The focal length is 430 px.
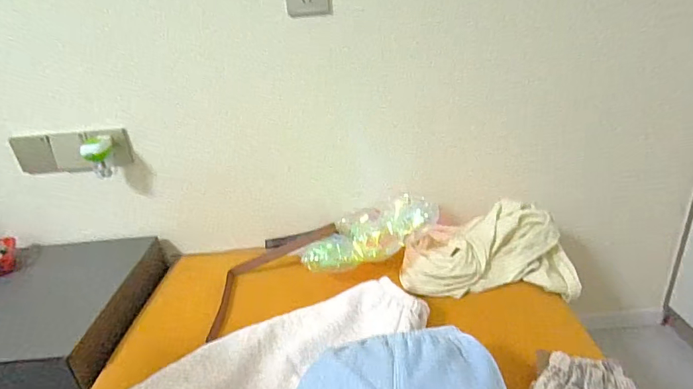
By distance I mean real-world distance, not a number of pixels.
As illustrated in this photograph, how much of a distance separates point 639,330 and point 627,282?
13.6cm

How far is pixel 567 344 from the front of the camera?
0.688 metres

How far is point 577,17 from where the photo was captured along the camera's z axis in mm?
1275

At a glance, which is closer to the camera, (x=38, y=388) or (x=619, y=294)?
(x=38, y=388)

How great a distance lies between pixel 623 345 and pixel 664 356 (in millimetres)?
123

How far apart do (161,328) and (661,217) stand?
1.273 metres

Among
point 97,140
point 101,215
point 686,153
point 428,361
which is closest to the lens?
point 428,361

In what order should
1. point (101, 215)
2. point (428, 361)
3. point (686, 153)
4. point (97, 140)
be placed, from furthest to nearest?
point (101, 215) → point (686, 153) → point (97, 140) → point (428, 361)

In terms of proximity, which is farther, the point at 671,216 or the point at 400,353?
the point at 671,216

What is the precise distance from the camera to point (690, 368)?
111.0 centimetres

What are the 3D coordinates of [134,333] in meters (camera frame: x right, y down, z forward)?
(-0.421, 0.276, 0.858)

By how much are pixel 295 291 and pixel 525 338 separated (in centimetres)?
46.8

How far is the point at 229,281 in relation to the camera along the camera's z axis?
91.2 centimetres

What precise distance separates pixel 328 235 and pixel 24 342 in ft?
2.677

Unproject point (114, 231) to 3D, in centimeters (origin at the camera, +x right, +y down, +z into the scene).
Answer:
(-65.5, 10.4, 122.2)

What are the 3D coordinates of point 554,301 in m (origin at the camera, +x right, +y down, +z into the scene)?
(0.392, 0.202, 0.815)

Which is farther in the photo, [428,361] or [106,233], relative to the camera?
[106,233]

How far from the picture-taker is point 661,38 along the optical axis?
3.504 feet

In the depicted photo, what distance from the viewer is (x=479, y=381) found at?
513mm

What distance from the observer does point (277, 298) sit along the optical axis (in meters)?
0.927

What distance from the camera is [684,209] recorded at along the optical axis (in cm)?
108.3

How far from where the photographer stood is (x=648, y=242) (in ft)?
3.957

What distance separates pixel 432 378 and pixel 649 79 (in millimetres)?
1052
